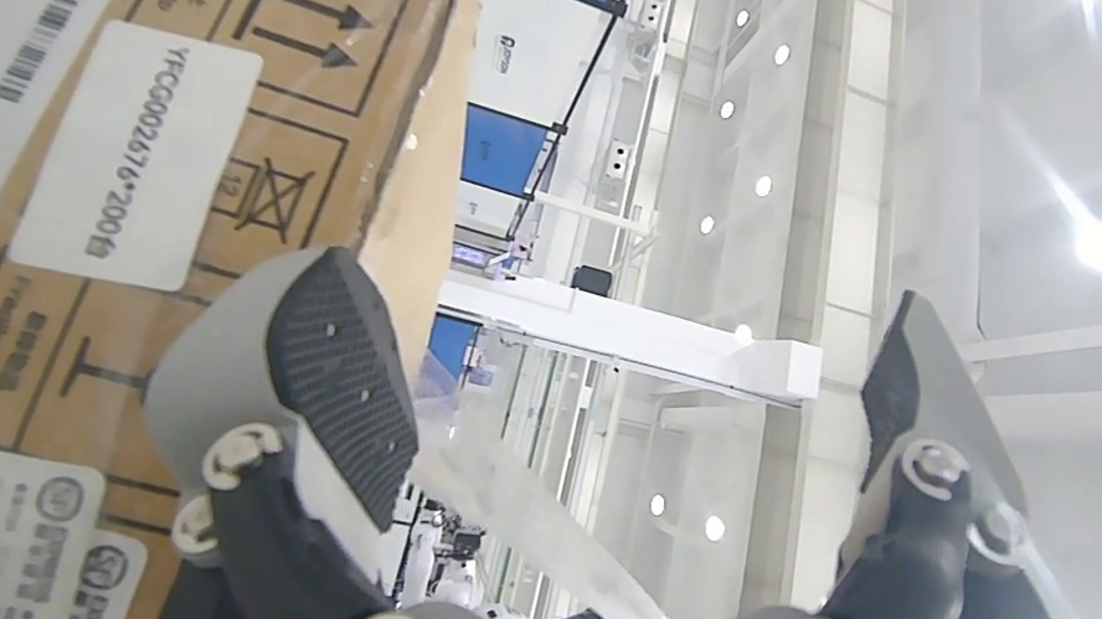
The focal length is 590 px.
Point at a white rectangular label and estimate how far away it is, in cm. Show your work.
Location: (133, 169)
Endpoints: (60, 130), (216, 187)
Size in pixels = √((216 − 60)² + (187 − 130)²) = 166 px
True size ≈ 2.8 cm
Distance from the camera = focal length × true size ÷ size in pixels = 590 × 2.8 ÷ 166 = 10.0 cm
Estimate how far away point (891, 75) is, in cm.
571.9
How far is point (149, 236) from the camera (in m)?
0.10
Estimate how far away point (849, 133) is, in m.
5.53
